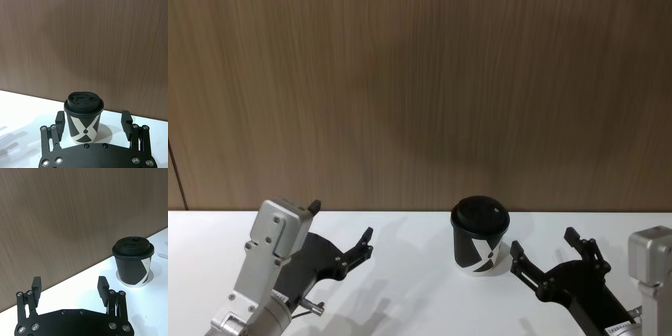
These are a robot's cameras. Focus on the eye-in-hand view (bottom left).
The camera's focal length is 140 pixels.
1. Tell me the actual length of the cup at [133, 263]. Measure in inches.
4.8 inches
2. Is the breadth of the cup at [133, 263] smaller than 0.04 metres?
no
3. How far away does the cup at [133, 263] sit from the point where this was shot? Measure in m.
0.295 metres
